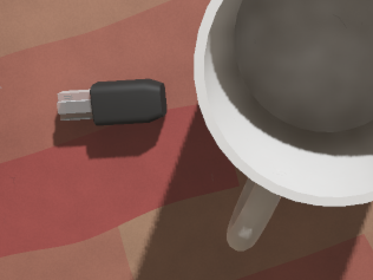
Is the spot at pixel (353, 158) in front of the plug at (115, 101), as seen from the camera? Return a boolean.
true
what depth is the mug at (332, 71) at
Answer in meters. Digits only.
0.300
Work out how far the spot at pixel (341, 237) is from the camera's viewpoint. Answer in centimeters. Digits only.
32.1
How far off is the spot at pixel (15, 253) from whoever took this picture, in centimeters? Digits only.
34.7
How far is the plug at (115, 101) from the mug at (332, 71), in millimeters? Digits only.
92
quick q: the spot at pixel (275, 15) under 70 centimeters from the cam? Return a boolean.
true
